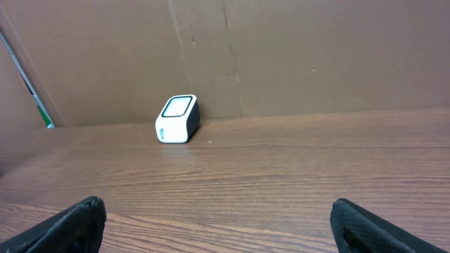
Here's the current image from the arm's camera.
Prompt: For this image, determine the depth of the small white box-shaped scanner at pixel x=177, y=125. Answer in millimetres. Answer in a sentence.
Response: The small white box-shaped scanner at pixel x=177, y=125 appears at a camera distance of 562 millimetres.

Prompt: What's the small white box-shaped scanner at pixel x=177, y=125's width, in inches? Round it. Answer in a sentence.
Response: From the image, the width of the small white box-shaped scanner at pixel x=177, y=125 is estimated at 4 inches.

